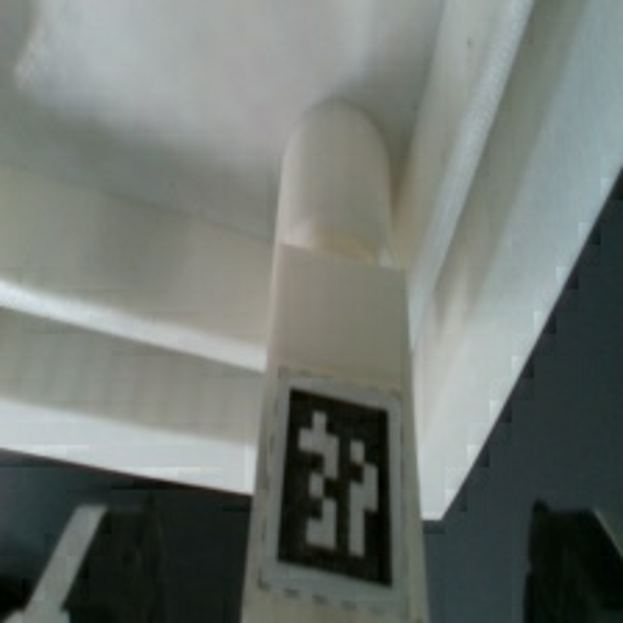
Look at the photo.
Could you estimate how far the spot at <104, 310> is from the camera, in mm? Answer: ~123 millimeters
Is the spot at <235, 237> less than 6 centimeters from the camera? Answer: nope
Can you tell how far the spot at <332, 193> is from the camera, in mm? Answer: ~109 millimeters
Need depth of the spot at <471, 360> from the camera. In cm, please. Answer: ~12.7 centimeters
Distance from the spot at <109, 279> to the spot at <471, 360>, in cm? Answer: ~10.5 centimeters
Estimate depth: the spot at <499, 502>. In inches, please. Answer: ~8.9 inches
